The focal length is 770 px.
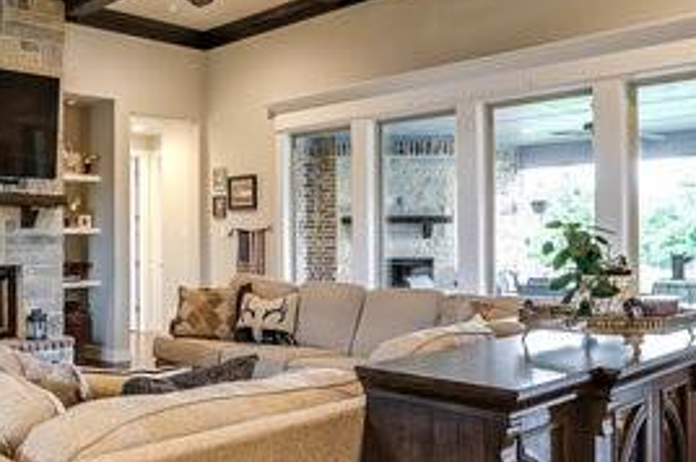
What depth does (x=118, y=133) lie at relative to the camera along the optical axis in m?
7.01

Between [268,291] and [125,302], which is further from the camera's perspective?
[125,302]

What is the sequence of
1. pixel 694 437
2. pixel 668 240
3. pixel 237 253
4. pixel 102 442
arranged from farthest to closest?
1. pixel 237 253
2. pixel 668 240
3. pixel 694 437
4. pixel 102 442

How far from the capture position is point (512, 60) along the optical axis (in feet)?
18.4

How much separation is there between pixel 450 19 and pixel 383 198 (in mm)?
1473

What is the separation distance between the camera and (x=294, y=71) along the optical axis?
7026mm

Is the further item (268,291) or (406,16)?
(406,16)

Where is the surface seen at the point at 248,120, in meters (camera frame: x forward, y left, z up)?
(7.41, 0.99, 1.05)

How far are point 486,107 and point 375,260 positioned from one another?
1.51m

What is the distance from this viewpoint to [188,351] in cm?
498

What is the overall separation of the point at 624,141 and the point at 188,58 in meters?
4.25

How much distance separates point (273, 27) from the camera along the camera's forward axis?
718 cm

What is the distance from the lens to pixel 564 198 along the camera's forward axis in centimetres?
564

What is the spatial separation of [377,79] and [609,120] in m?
1.83

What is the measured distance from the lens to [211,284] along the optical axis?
7641mm

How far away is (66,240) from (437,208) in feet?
11.9

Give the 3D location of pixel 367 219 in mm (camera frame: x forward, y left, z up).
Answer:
(6513, -113, 86)

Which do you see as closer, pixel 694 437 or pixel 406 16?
pixel 694 437

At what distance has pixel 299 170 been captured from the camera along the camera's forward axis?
7.14m

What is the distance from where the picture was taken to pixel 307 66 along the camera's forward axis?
693 cm

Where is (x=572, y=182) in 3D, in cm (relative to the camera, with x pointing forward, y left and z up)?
(562, -145, 31)

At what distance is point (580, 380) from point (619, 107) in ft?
12.1

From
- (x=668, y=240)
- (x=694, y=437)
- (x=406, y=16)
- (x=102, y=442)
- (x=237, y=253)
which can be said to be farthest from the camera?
(x=237, y=253)
